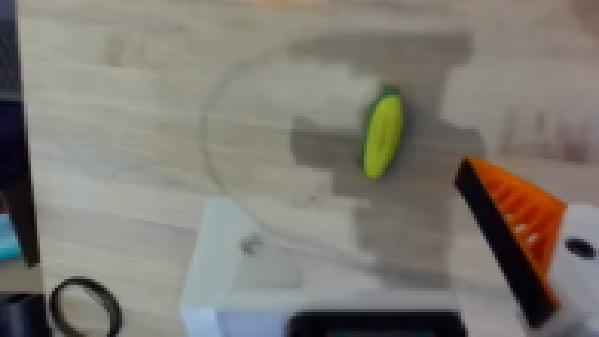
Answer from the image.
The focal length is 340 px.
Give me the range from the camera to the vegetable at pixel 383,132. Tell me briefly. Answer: About 322 mm.
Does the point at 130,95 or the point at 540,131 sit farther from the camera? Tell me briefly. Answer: The point at 130,95.
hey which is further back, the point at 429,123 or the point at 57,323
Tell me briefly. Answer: the point at 57,323
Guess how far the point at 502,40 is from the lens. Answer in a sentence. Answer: The depth is 334 mm.
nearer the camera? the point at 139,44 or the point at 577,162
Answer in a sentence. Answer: The point at 577,162 is nearer.
